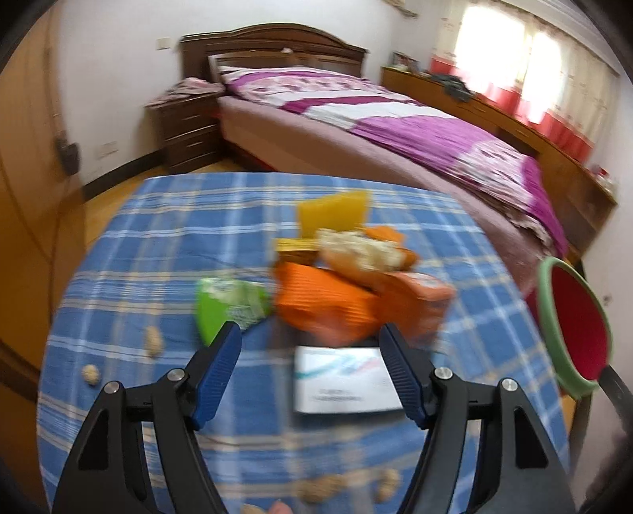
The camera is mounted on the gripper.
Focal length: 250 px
Q: Between the spot at pixel <348, 209> and the white box near <344, 380>, what's the distance? Answer in cm.
A: 16.3
Q: Which is closest to the camera between the white box near <344, 380> and the spot at pixel <227, 143>?
A: white box near <344, 380>
Q: Tell me the distance between the camera and the spot at pixel <391, 61>. Answer in cm.
A: 251.7
Q: Now determine: the spot at pixel <511, 163> or the spot at pixel <406, 82>, which is farther from the camera?
A: spot at pixel <406, 82>
